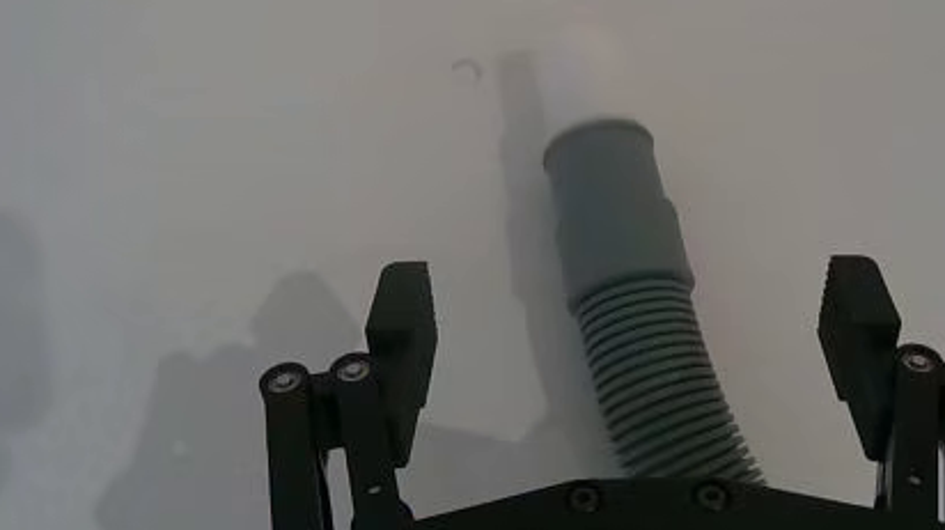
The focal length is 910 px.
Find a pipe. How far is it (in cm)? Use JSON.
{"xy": [657, 377], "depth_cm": 17.8}
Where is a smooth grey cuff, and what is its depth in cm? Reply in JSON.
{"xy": [620, 209], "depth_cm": 19.2}
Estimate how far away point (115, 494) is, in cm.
18.0
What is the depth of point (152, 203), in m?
0.211
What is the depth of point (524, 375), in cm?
20.2
